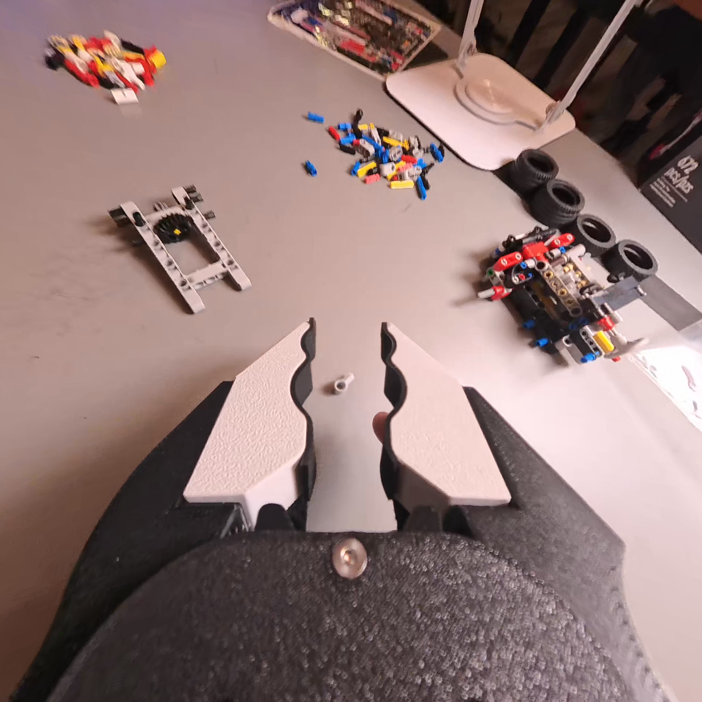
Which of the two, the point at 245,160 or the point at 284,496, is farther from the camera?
the point at 245,160

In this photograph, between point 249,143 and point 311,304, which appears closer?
point 311,304

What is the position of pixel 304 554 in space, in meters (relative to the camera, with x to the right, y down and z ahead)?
(-0.008, 0.034, 0.050)

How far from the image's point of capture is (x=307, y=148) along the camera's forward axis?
0.886 feet

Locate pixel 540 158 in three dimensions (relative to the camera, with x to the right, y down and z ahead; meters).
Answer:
(0.195, -0.198, 0.303)

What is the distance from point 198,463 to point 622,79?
2.29 metres

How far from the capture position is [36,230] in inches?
7.46

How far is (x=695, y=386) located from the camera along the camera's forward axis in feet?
0.71

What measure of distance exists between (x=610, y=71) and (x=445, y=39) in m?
2.48

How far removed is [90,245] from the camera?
192 mm

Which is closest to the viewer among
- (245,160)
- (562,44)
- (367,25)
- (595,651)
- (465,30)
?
(595,651)

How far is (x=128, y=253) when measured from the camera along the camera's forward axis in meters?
0.20

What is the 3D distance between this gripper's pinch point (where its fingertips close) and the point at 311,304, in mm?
64

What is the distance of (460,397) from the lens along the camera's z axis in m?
0.09

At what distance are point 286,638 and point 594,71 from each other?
2916 mm

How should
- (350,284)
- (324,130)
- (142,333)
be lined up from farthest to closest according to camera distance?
(324,130), (350,284), (142,333)

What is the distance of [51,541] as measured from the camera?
13.2 centimetres

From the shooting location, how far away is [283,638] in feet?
0.14

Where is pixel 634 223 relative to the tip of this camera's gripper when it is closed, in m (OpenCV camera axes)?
(0.310, -0.125, 0.170)

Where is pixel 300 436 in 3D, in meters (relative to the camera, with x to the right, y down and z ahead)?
(-0.013, 0.022, 0.076)

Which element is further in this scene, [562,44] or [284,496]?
[562,44]

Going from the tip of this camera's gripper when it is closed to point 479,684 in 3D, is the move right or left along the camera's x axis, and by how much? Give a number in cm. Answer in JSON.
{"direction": "right", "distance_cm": 1.6}

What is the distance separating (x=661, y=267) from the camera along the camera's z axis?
0.985ft

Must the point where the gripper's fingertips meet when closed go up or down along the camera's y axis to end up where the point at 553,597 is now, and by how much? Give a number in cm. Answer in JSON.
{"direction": "down", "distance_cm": 5.2}

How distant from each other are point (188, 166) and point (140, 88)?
10.4cm

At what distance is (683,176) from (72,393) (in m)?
0.57

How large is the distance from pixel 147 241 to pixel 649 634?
37.0cm
